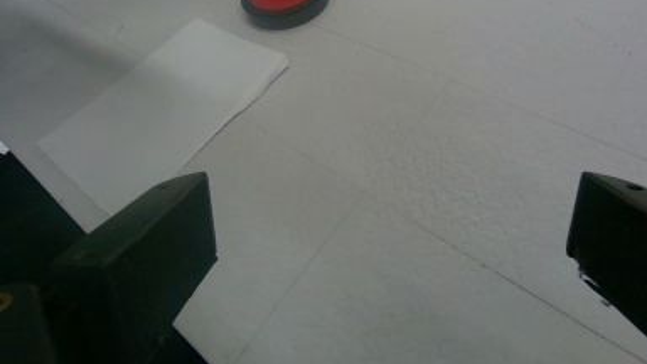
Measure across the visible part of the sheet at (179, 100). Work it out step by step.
True size ~ 14.6 cm
Opposite edges: (75, 182), (252, 44)
Apparent size = sqrt((252 - 75)**2 + (182 - 44)**2) = 224 px
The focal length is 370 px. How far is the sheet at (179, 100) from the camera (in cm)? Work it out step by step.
Depth = focal length * true size / apparent size = 370 * 14.6 / 224 = 24.1 cm
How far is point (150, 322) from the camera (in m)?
0.064
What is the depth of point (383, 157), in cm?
20.5
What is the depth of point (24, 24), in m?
0.326
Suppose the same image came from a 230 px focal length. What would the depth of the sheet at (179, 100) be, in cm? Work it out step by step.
Depth = focal length * true size / apparent size = 230 * 14.6 / 224 = 15.0 cm
